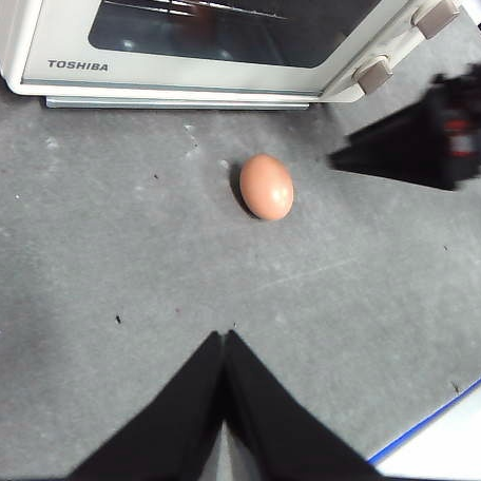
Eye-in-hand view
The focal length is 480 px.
[request] Viewing this image upside down (turned, not mirrored), which side of the toaster oven at (81, 40) is the egg at (266, 186) on, right or left?
[reply] left
[request] Suppose a light puff of air blows the egg at (266, 186) slightly toward the camera's right. Do the egg at (266, 186) and the toaster oven at (81, 40) end up further apart or closer together?
[reply] further apart
